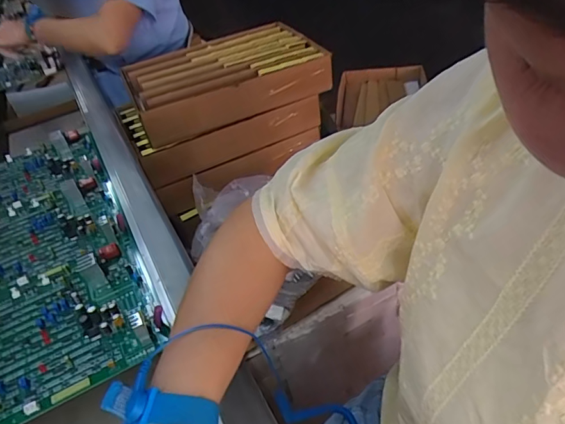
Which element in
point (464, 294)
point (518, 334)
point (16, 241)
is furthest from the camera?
point (16, 241)

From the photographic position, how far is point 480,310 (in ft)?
0.83

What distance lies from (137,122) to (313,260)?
613mm

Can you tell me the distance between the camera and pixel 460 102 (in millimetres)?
258

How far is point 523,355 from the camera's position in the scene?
0.23m

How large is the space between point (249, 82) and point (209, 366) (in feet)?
1.91

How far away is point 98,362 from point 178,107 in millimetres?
439

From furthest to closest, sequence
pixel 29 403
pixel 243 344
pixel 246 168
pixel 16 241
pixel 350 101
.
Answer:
pixel 350 101 → pixel 246 168 → pixel 16 241 → pixel 29 403 → pixel 243 344

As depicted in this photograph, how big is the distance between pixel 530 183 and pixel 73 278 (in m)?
0.48

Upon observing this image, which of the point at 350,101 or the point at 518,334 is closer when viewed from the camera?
the point at 518,334

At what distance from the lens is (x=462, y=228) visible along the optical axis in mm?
259

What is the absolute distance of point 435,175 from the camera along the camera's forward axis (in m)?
0.27

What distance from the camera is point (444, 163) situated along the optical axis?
259 mm

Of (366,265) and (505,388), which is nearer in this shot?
(505,388)

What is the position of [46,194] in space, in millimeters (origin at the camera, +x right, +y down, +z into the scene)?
(-354, -26, 649)

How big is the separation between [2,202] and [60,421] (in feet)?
1.15

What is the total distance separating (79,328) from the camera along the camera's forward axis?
0.45 metres

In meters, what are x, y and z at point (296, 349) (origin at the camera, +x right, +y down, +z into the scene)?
(0.022, 0.217, 0.683)

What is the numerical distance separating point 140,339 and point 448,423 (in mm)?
295

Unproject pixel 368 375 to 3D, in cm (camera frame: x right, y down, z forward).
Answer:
(16.8, 32.1, 85.3)

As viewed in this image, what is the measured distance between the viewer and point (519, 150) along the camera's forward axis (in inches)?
9.24

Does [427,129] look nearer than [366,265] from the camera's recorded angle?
Yes

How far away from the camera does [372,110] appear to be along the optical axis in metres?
1.32
